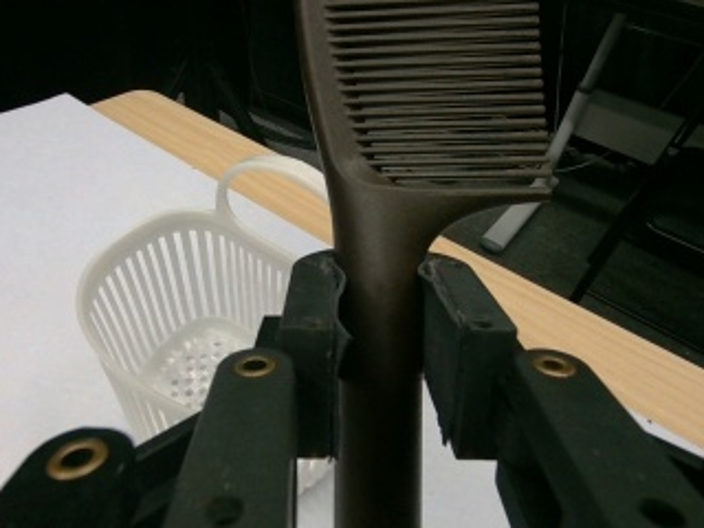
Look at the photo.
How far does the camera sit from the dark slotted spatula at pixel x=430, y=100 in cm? About 8.5 cm from the camera.
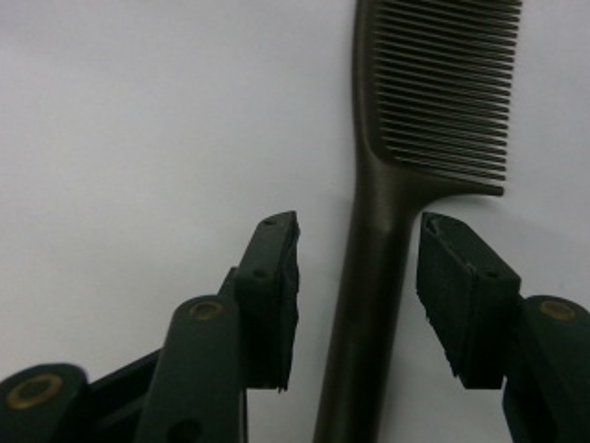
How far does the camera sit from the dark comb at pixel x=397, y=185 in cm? About 10.3 cm from the camera.
